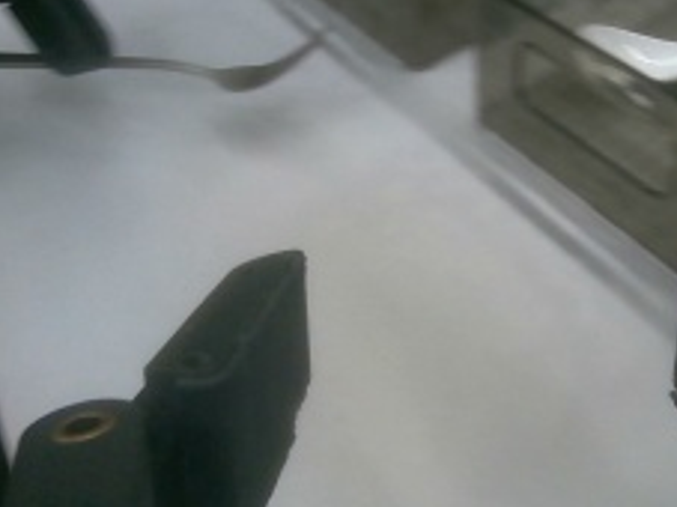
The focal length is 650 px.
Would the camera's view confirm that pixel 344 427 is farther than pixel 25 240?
No

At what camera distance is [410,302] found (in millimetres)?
254

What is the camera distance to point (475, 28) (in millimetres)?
274

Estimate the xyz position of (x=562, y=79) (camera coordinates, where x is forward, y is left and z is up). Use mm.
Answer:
(243, -87, 68)

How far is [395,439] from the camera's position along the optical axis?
22.0cm

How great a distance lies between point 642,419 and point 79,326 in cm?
21.7

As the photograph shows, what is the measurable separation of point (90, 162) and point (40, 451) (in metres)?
0.295

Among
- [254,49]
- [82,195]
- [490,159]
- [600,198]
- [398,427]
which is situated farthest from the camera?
[254,49]

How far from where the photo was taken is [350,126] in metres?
0.328

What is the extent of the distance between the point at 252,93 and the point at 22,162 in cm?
11.8

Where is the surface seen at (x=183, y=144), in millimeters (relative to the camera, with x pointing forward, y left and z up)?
(338, 76, 54)

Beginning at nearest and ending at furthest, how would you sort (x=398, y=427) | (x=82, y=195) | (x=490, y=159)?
(x=398, y=427) < (x=490, y=159) < (x=82, y=195)

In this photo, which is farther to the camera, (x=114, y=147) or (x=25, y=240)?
(x=114, y=147)

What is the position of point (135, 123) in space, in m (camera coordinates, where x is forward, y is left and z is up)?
(0.355, 0.103, 0.067)

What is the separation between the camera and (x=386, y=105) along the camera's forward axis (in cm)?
33.4

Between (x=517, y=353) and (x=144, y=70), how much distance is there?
0.271m

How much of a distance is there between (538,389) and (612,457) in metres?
0.034

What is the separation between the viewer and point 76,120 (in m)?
0.364

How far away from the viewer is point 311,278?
0.271 m

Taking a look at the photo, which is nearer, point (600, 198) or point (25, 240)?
point (600, 198)

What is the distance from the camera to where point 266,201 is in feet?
0.996

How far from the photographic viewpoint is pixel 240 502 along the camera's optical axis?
0.073m

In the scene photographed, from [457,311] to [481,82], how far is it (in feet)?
0.369
